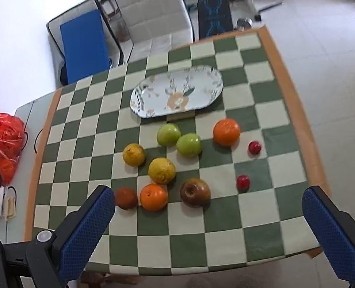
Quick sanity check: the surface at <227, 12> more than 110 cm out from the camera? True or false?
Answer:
True
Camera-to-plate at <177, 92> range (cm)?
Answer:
Approximately 67.5 cm
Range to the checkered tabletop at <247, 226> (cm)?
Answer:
Approximately 46.8 cm
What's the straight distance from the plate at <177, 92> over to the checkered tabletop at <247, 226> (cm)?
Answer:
Approximately 42.9 cm
